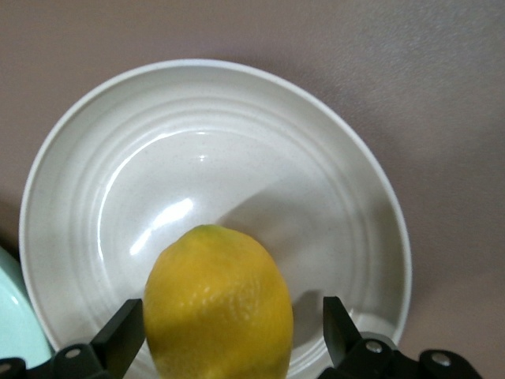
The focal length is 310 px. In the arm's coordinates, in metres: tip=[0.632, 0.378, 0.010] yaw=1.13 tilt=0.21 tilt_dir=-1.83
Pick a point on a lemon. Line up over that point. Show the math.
Lemon: pixel (218, 305)
Going straight down, the gripper lands at: (238, 294)
Error right in the image ~ 0.008 m, ignoring height (the point only appears left of the landing spot because of the viewpoint)
Error up in the image ~ 0.028 m, ignoring height (the point only appears below the landing spot because of the viewpoint)
Image right, in the arm's axes = (cos(yaw), sin(yaw)) = (cos(1.13), sin(1.13)) = (0.427, 0.904)
Image up, in the arm's axes = (-sin(yaw), cos(yaw)) = (-0.904, 0.427)
Move = error right * image right + error up * image up = 0.008 * (0.427, 0.904) + 0.028 * (-0.904, 0.427) = (-0.022, 0.019) m
Goal = tip + move = (0.632, 0.378) + (-0.022, 0.019) = (0.610, 0.397) m
Length of the move = sqrt((-0.022)**2 + 0.019**2) = 0.029 m
Lined up to begin with (within 0.02 m)? 0.029 >= 0.02, so no
